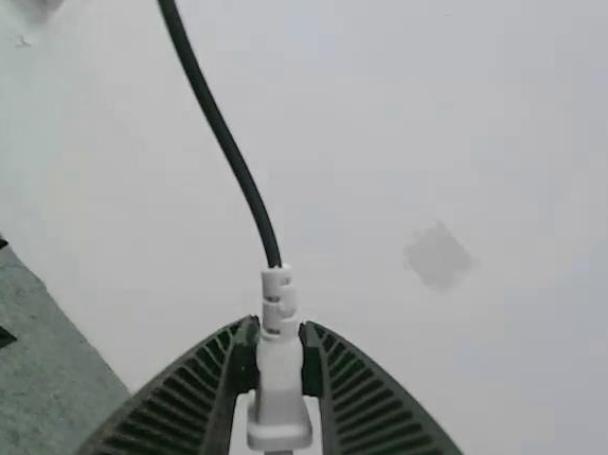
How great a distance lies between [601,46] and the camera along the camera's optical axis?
0.53 metres

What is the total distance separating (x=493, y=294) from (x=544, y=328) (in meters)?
0.06

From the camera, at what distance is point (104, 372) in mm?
539

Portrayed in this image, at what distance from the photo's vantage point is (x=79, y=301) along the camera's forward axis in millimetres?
559

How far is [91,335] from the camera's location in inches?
21.84

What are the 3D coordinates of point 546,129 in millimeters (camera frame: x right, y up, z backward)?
(266, 108, -526)

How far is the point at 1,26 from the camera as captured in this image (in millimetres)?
584

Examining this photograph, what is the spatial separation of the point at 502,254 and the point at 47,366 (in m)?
0.48

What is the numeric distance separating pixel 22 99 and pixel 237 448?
18.72 inches

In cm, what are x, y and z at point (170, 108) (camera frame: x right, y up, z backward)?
(-15.6, 13.9, -56.5)

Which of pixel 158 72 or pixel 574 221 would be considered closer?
pixel 574 221

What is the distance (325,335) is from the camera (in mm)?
118

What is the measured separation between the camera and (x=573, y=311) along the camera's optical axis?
1.655 ft

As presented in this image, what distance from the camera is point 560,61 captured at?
1.745 feet

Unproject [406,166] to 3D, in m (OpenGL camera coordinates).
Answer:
(0.115, 0.069, -0.537)

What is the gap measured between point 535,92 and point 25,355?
0.59m

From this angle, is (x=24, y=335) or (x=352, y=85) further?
(x=352, y=85)

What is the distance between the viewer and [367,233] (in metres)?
0.54

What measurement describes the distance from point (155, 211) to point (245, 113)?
0.505 feet

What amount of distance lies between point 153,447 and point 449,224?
48.5cm
